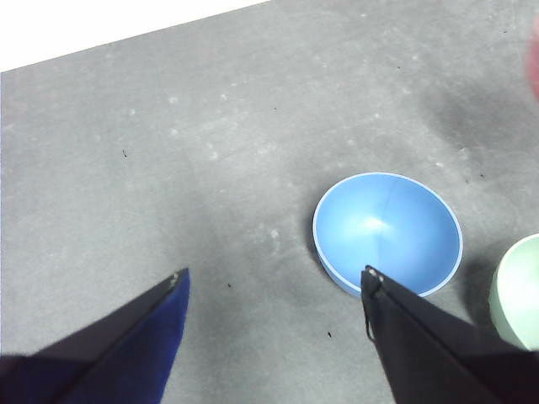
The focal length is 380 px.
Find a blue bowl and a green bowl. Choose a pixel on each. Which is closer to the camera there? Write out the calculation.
Blue bowl: pixel (382, 220), depth ≈ 46.5 cm
Green bowl: pixel (514, 299), depth ≈ 42.1 cm
Comparison: 42.1 < 46.5
Answer: green bowl
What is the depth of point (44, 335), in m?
0.42
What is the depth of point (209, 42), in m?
0.72
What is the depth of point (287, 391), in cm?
38.1
